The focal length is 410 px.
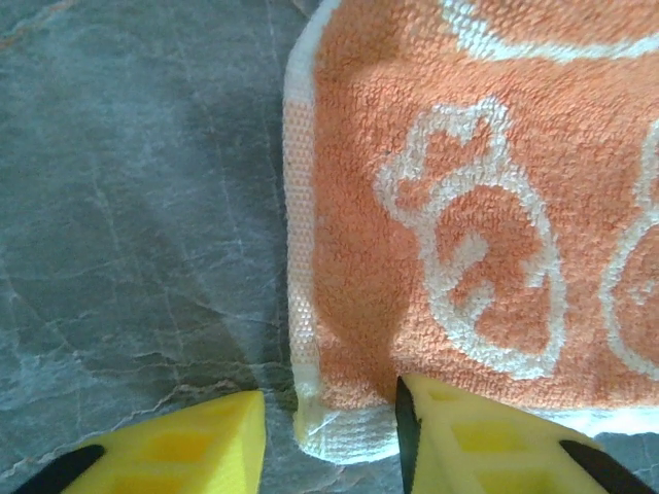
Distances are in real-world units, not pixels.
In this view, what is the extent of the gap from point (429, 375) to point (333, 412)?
25mm

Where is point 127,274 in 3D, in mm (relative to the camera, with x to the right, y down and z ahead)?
(-40, 5, 83)

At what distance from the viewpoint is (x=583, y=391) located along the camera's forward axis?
10.3cm

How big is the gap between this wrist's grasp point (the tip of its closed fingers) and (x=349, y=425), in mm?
11

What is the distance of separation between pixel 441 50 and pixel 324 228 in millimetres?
42

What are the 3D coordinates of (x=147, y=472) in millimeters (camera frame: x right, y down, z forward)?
(-26, 33, 59)

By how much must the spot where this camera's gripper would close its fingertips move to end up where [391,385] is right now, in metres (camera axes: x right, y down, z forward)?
(0.015, -0.002, 0.003)

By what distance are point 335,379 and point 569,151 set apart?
0.07m

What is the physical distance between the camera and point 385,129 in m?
0.08

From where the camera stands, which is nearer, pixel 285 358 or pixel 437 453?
pixel 437 453

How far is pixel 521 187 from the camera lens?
0.09 metres

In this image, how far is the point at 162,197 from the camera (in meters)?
0.08

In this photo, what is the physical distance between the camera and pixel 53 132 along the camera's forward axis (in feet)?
0.24

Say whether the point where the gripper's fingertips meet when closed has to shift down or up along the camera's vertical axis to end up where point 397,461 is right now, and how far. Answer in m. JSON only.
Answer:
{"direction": "down", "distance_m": 0.020}

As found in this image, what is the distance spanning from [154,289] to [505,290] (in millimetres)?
79

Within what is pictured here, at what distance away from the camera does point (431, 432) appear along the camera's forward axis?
6.7 centimetres

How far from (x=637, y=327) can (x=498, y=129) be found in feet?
0.21

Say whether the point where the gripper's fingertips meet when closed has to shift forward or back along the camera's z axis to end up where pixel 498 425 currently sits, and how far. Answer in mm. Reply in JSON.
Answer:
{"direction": "back", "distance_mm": 23}

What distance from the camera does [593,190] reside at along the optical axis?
0.308 ft

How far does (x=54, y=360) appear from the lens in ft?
0.28

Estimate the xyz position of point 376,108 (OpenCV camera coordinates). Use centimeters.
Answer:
(1.0, -2.8, 8.1)

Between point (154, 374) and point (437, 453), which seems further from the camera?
point (154, 374)

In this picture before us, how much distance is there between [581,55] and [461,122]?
29 mm

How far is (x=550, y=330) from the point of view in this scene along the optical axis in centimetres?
10.0

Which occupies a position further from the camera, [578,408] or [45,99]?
[578,408]
